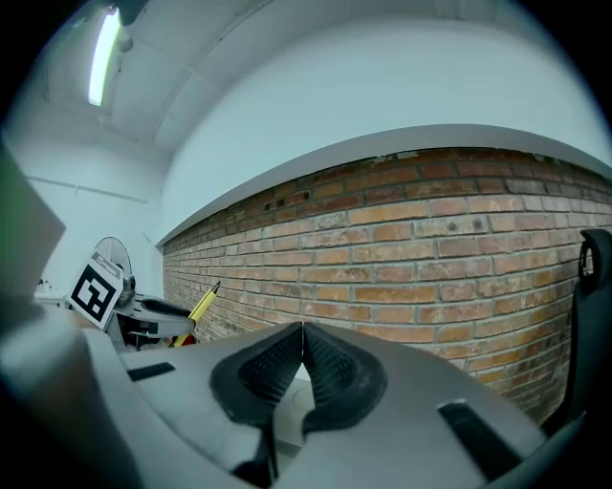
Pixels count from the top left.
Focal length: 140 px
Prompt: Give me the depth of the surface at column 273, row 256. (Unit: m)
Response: 0.557 m

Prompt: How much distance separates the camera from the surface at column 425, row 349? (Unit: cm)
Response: 27.9 cm

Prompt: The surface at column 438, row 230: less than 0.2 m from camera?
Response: no

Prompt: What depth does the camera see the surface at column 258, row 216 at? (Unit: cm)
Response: 62.1 cm

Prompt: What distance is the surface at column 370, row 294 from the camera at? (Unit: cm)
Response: 37.7 cm

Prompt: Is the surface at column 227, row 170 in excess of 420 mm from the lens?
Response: yes

